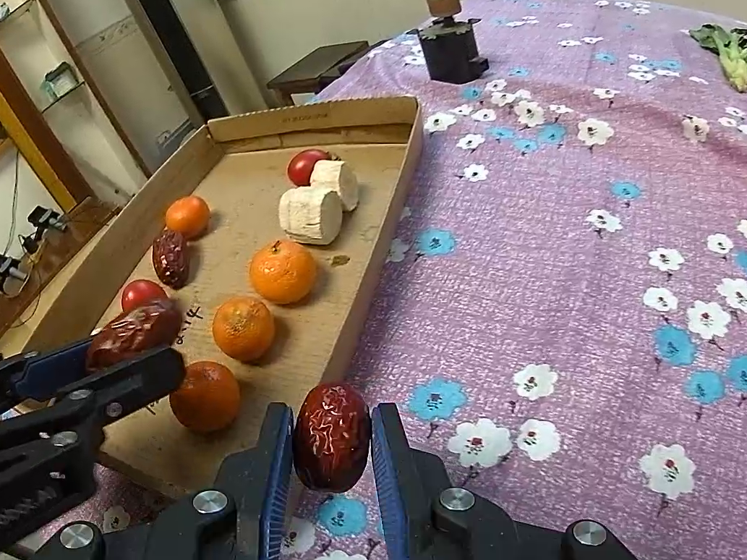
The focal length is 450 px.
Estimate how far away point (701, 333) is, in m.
0.15
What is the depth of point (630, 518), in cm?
12.1
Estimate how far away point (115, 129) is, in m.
1.75
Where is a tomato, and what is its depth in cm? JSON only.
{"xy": [302, 163], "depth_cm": 30.2}
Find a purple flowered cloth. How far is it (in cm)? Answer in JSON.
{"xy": [632, 317], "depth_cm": 17.4}
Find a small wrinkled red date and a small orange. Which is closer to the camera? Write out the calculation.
Small wrinkled red date: at (330, 435), depth ~ 11.0 cm
Small orange: at (206, 402), depth ~ 19.3 cm
Comparison: 11.0 < 19.3
Closer to the camera: small wrinkled red date
